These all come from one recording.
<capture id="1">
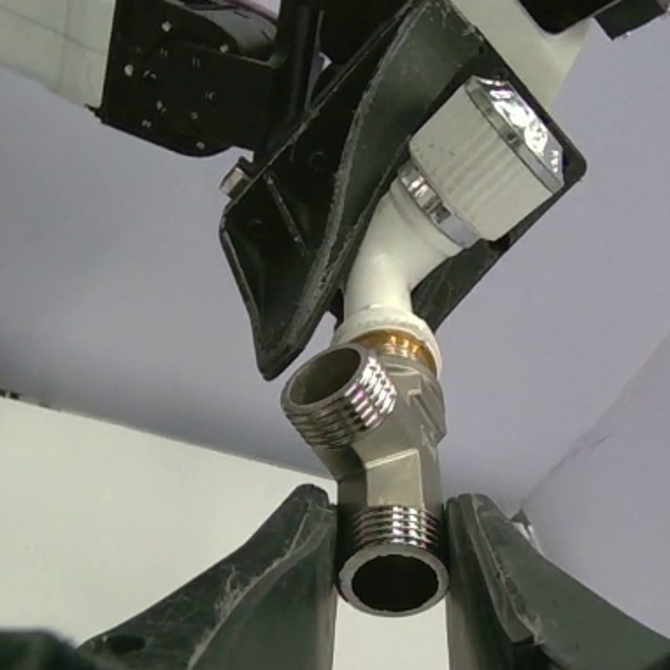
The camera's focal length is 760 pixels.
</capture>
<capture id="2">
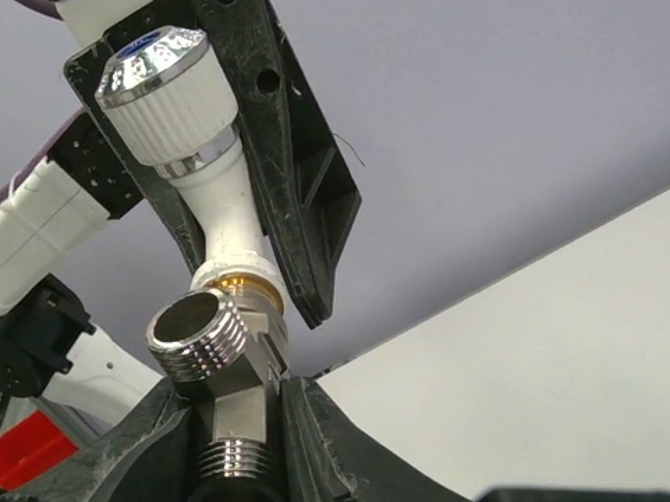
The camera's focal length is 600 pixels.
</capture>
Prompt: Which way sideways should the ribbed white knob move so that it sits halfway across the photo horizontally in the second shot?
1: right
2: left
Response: 1

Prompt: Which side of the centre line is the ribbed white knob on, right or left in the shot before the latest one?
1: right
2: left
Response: 1

